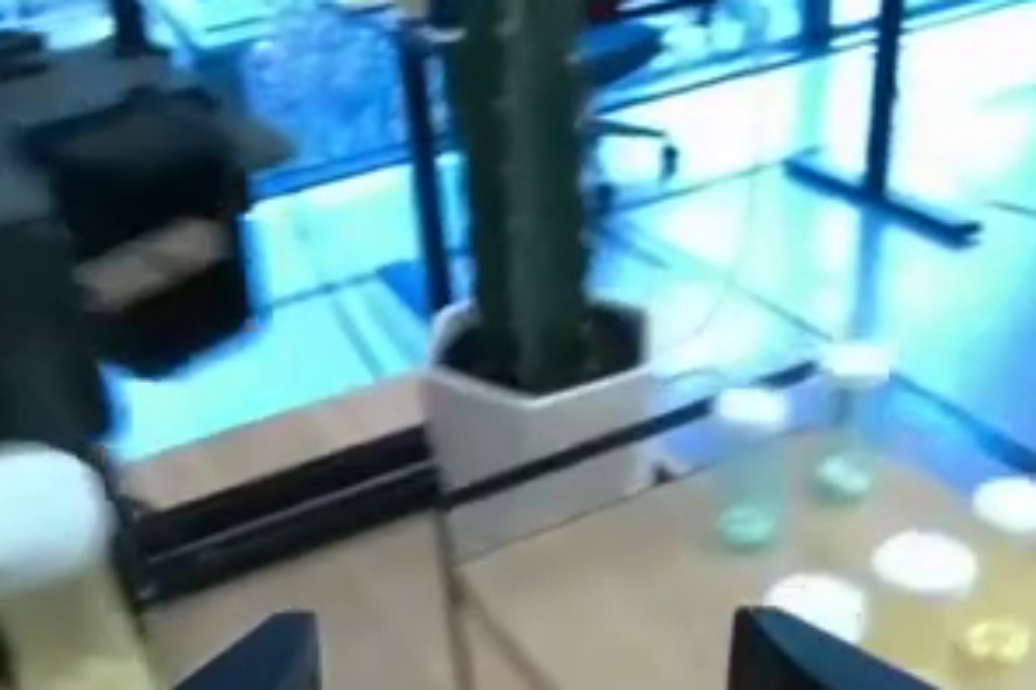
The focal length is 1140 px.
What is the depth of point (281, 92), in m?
3.49
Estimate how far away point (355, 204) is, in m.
3.51
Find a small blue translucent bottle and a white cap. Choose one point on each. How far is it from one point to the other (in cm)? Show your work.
Small blue translucent bottle: at (750, 411), depth ≈ 43.0 cm
White cap: at (12, 513), depth ≈ 19.3 cm
Offset in the image plane ≈ 19.4 cm
Depth offset = 43.0 - 19.3 = 23.7 cm
Distance = √(offset in the image plane² + depth offset²) = √(19.4² + 23.7²) = 30.6 cm
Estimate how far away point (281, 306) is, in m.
2.94
